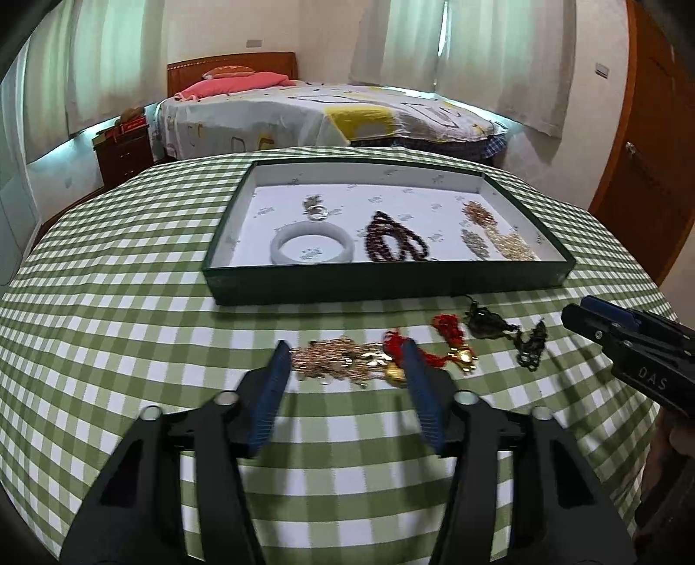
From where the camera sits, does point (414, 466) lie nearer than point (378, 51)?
yes
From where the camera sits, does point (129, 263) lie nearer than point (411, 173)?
yes
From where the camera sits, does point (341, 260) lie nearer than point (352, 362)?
no
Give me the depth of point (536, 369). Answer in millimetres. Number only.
150
